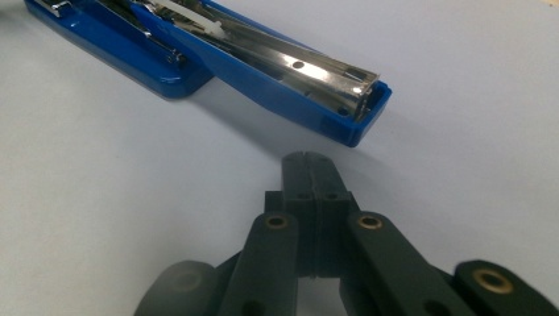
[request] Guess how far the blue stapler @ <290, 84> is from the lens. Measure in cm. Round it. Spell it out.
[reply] Ten centimetres
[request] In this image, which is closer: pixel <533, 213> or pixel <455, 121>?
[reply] Pixel <533, 213>
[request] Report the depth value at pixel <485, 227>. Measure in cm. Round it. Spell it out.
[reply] Eleven centimetres
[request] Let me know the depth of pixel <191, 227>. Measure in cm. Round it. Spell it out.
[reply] Eleven centimetres
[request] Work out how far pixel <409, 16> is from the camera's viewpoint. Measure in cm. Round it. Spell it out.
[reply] Eighteen centimetres
